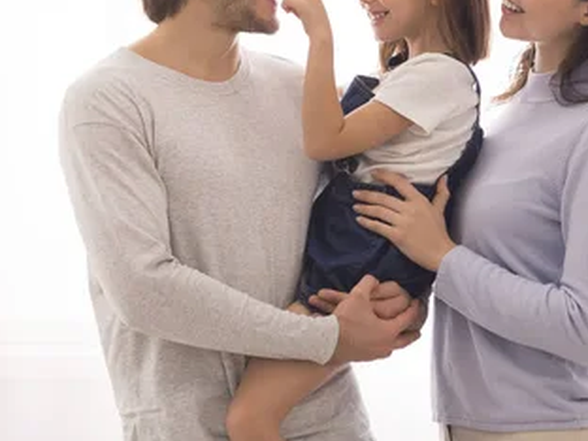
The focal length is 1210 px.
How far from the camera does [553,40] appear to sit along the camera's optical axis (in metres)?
1.91

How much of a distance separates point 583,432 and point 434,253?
13.6 inches

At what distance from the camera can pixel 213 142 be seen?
1.85 m

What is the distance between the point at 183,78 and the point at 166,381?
1.53 ft

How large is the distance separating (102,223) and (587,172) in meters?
0.70

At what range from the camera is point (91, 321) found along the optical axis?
8.51ft

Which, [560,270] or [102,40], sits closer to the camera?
[560,270]

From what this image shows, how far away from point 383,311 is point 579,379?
31 cm

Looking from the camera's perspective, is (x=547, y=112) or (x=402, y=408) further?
(x=402, y=408)

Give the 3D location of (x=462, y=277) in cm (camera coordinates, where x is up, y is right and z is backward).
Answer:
(-8, 25, -177)

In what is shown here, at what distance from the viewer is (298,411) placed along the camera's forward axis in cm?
190

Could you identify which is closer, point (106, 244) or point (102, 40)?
point (106, 244)

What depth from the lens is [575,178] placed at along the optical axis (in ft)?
5.68

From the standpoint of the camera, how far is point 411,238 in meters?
1.81

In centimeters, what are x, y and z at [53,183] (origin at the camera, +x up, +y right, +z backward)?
(8, -51, -259)

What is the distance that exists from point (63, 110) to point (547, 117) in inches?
28.8

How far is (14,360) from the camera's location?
259cm

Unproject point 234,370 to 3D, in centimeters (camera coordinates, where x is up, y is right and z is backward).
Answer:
(-23, -9, -188)

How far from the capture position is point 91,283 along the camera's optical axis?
6.35 feet

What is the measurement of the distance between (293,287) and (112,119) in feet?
1.30

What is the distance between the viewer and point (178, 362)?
186cm
